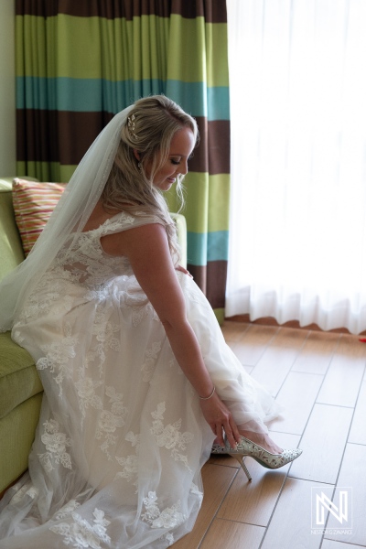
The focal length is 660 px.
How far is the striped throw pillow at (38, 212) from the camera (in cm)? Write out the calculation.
Endpoints: (25, 179), (25, 257)
Physical size ≈ 32.5 cm
Size in the image = 257 - 179 = 78 px
Depth = focal length · physical size / size in the image = 660 · 32.5 / 78 = 275.0 cm
